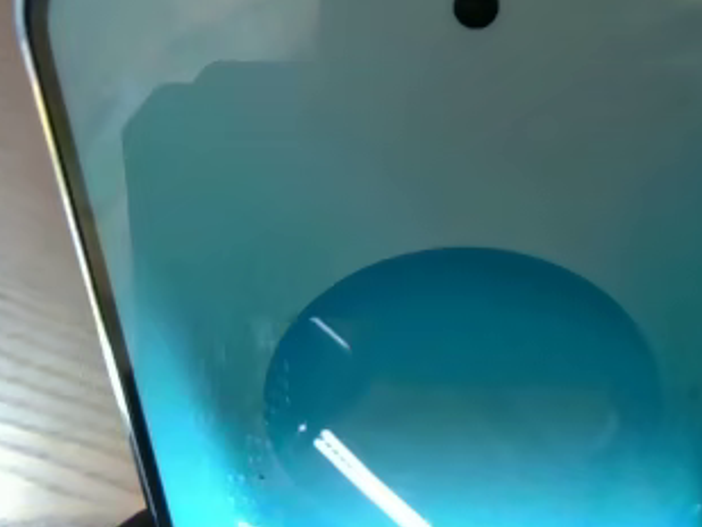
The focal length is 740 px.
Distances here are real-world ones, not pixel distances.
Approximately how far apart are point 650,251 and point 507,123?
1.7cm

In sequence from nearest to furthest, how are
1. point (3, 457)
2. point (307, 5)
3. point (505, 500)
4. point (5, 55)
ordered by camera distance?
point (307, 5), point (505, 500), point (5, 55), point (3, 457)

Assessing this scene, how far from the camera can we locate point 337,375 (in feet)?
0.24

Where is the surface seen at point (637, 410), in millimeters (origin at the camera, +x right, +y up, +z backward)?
(29, -15, -70)

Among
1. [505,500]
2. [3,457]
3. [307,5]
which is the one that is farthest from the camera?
[3,457]

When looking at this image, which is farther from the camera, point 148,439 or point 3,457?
point 3,457

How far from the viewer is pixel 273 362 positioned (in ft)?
0.24

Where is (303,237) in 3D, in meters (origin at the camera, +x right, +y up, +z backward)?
(-0.004, 0.002, -0.066)

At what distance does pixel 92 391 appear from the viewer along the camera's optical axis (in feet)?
0.84

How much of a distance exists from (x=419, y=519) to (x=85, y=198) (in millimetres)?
47

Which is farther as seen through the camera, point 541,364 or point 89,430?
point 89,430

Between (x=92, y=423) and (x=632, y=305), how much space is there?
0.23 meters

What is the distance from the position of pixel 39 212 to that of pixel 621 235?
0.20m

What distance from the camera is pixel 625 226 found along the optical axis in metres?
0.06

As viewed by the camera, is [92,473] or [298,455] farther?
[92,473]

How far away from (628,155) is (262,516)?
2.16 inches

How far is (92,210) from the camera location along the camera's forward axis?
0.225 feet

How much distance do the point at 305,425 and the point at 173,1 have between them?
41mm

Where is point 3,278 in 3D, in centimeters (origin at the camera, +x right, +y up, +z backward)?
(-10.2, -0.5, -23.4)

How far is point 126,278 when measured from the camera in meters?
0.07

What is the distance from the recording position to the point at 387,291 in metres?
0.07

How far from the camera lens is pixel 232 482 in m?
0.08

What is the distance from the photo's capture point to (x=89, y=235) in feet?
0.23
